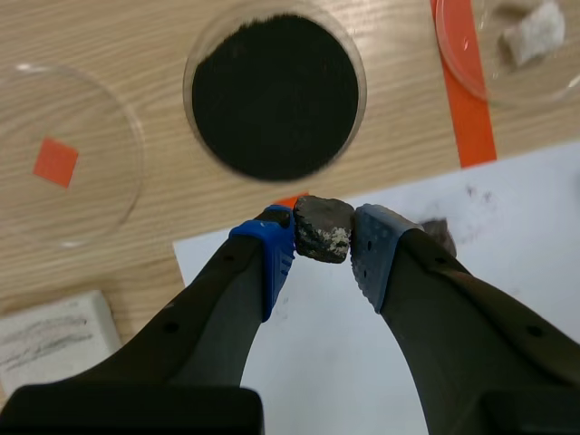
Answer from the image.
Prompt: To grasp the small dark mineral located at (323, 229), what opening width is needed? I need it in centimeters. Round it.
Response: 2 cm.

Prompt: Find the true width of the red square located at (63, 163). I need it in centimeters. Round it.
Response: 2 cm.

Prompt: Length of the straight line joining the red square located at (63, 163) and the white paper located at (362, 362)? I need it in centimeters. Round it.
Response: 20 cm.

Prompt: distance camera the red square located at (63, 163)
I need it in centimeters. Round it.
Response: 19 cm.

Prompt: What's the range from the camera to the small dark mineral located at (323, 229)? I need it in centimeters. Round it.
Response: 14 cm.

